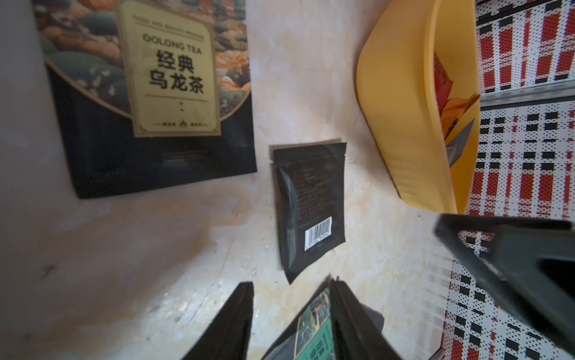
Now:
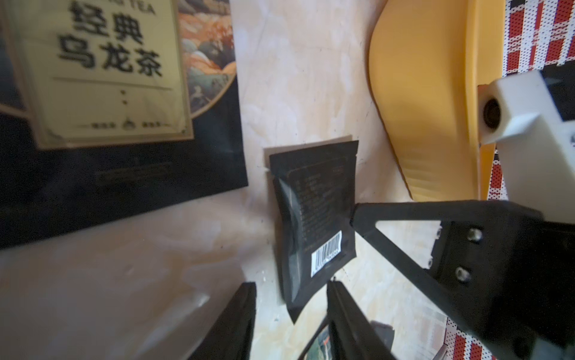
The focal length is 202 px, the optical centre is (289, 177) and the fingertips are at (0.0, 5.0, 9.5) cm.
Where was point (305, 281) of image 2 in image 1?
[299, 253]
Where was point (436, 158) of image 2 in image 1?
[414, 159]
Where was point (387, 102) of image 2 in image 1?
[372, 113]
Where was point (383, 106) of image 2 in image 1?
[369, 116]
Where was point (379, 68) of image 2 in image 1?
[364, 84]
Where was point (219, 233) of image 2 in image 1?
[235, 205]
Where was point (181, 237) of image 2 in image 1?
[210, 204]
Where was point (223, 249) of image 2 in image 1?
[238, 217]
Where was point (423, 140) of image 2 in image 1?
[401, 144]
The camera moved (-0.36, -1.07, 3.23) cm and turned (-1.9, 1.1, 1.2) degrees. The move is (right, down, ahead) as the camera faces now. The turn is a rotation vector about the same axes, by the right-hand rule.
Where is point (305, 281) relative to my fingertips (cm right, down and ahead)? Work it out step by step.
In image 1: (299, 253)
Lens distortion: small
With the camera's turn undone = (299, 253) rotated by (1.9, -1.1, -1.2) degrees = (297, 245)
Parallax in y = 245 - 281 = -36 px
Pixels from centre = 245 - 177 = 68 px
Depth = (focal length · move down - pixels from centre · move ahead) / parallax = (202 · (-1.07) - 68 · 3.23) / (-36) = (-216.14 - 219.64) / (-36) = -435.78 / (-36) = 12.1 cm
Right of the camera ≈ 0.9 cm
Down from the camera ≈ 5.8 cm
From the fingertips = (right, down, depth) - fingertips = (0.9, 5.8, 12.1) - (0.0, 5.0, 9.5) = (0.9, 0.8, 2.6) cm
Between the fingers? no
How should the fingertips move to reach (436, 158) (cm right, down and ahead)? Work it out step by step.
In image 1: (414, 159)
Lens distortion: small
With the camera's turn undone = (414, 159) rotated by (1.9, -1.1, -1.2) degrees = (409, 150)
Parallax in x = 409 - 436 = -27 px
Pixels from centre = 409 - 289 = 120 px
Depth = (focal length · move right - pixels from centre · move ahead) / parallax = (202 · (-0.36) - 120 · 3.23) / (-27) = (-72.72 - 387.6) / (-27) = -460.32 / (-27) = 17.0 cm
Right of the camera = (x - centre x) · depth / focal length = (436 - 289) · 17.0 / 202 = 12.4 cm
Down from the camera = (y - centre y) · depth / focal length = (158 - 177) · 17.0 / 202 = -1.6 cm
From the fingertips = (right, down, depth) - fingertips = (12.4, -1.6, 17.0) - (0.0, 5.0, 9.5) = (12.4, -6.6, 7.5) cm
Between the fingers? no
